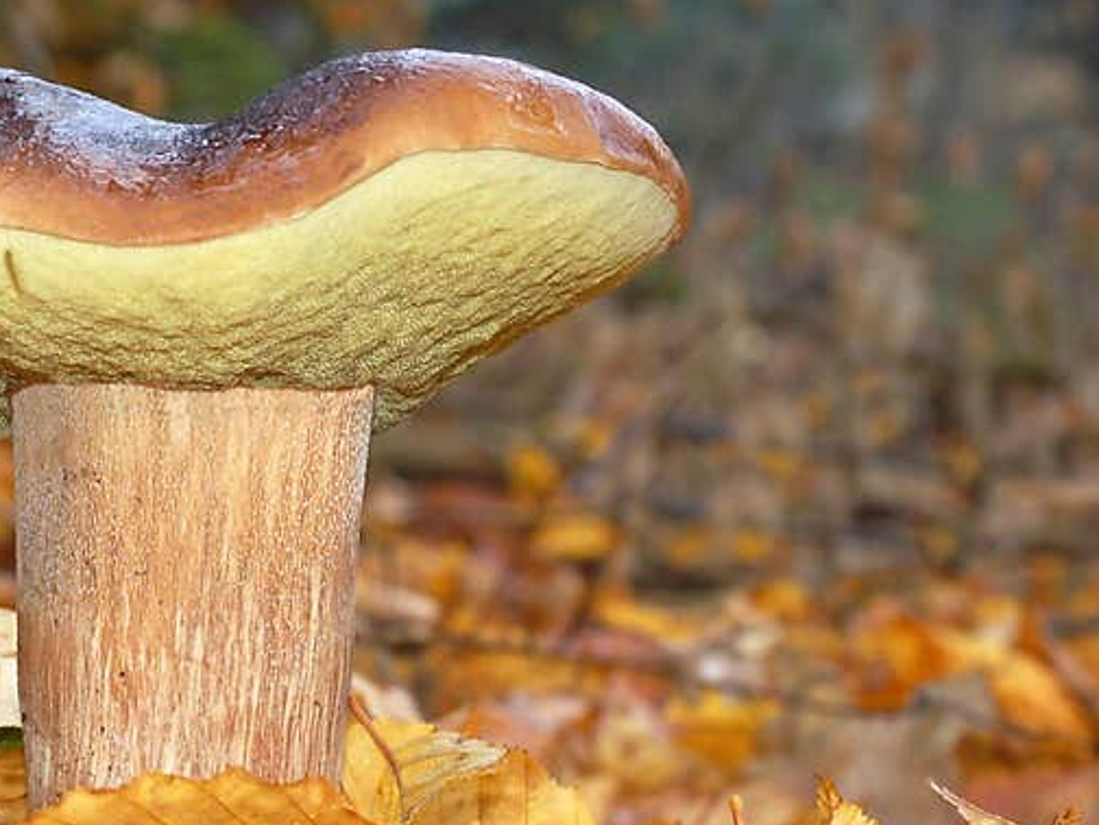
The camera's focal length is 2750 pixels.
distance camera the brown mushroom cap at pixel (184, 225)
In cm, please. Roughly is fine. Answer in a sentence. Looking through the camera, the brown mushroom cap at pixel (184, 225) is about 34 cm away.
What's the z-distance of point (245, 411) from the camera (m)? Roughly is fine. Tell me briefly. Point (245, 411) sits 0.40 m from the camera.
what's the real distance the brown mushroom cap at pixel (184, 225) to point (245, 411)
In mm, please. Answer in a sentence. A string stretched from the brown mushroom cap at pixel (184, 225) to point (245, 411) would measure 58 mm.
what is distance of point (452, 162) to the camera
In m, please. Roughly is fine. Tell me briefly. Point (452, 162) sits 0.34 m from the camera.
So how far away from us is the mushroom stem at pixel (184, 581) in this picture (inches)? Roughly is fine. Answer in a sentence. The camera is separated from the mushroom stem at pixel (184, 581) by 16 in.
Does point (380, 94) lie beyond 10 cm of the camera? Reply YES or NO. YES
